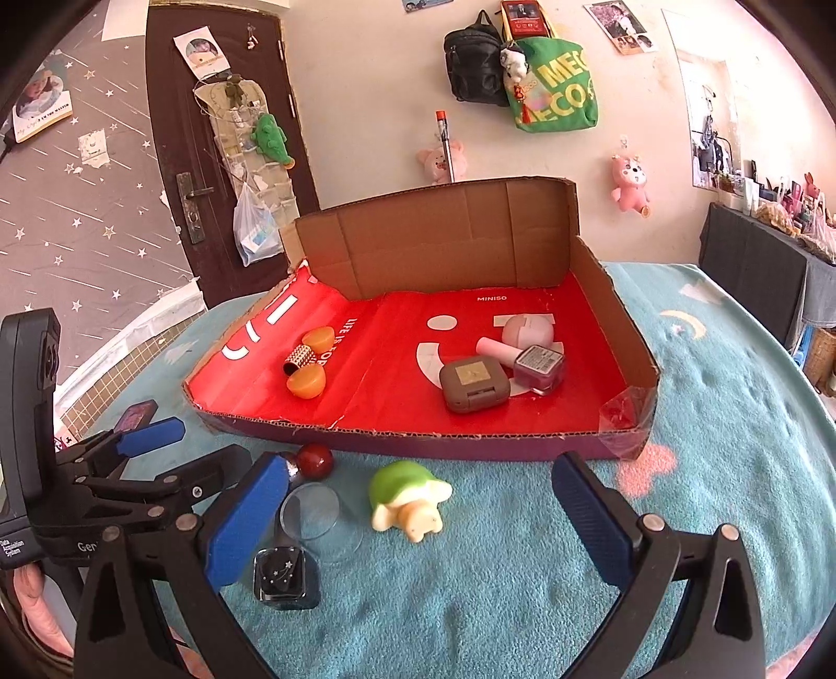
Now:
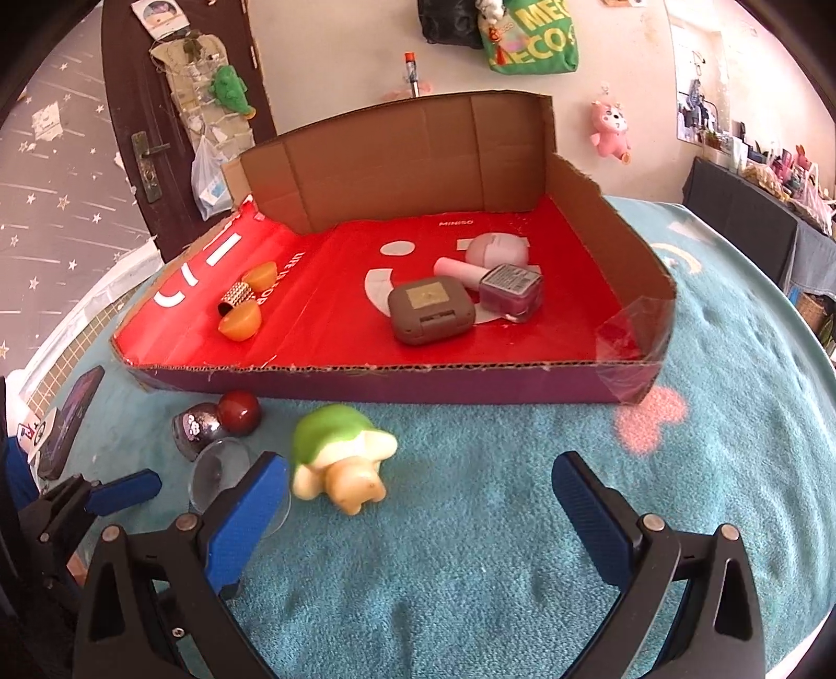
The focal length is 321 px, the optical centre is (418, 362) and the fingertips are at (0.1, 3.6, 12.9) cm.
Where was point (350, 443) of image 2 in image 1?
[419, 489]
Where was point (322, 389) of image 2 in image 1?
[387, 446]
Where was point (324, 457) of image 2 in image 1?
[399, 499]
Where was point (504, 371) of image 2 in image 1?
[533, 439]
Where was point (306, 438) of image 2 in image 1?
[386, 485]
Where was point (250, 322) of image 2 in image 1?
[318, 383]
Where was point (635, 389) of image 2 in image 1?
[630, 449]
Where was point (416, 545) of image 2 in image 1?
[463, 564]
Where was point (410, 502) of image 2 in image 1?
[459, 533]
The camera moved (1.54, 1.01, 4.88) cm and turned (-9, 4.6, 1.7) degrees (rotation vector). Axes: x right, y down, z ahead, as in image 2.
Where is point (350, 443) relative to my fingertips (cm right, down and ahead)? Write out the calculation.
Same point in image 1: (419, 489)
Lens distortion: small
With the camera's turn undone = (419, 489) rotated by (9, -4.6, -1.7) degrees = (397, 434)
Disparity in x = 397 - 350 = 47 px
Pixels from centre = 397 - 418 = -21 px
Depth = (focal length · move right - pixels from centre · move ahead) / disparity = (321 · 1.54 - (-21) · 4.88) / 47 = (494.34 - (-102.48)) / 47 = 596.82 / 47 = 12.7 cm
Right of the camera = (x - centre x) · depth / focal length = (350 - 418) · 12.7 / 321 = -2.7 cm
Down from the camera = (y - centre y) · depth / focal length = (443 - 362) · 12.7 / 321 = 3.2 cm
From the fingertips = (right, down, depth) - fingertips = (-2.7, 3.2, 12.7) - (0.1, 3.6, 12.9) = (-2.8, -0.4, -0.2) cm
If I closed now, would that point be between the fingertips? maybe
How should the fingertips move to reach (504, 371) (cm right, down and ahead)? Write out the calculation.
Same point in image 1: (533, 439)
Lens distortion: too large to triangulate
Depth by eye ≈ 11.6 cm
Right of the camera = (x - centre x) · depth / focal length = (504 - 418) · 11.6 / 321 = 3.1 cm
Down from the camera = (y - centre y) · depth / focal length = (371 - 362) · 11.6 / 321 = 0.3 cm
From the fingertips = (right, down, depth) - fingertips = (3.1, 0.3, 11.6) - (0.1, 3.6, 12.9) = (3.0, -3.3, -1.3) cm
If I closed now, would that point be between the fingertips? no
